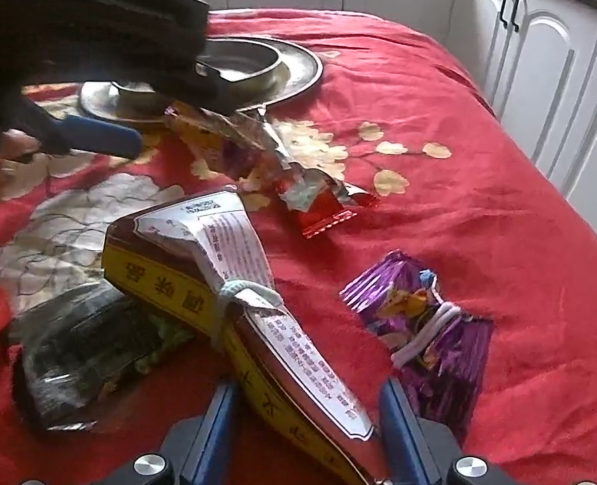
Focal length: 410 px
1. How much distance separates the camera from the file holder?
I can't see the file holder here.
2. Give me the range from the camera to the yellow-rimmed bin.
I can't spot any yellow-rimmed bin.
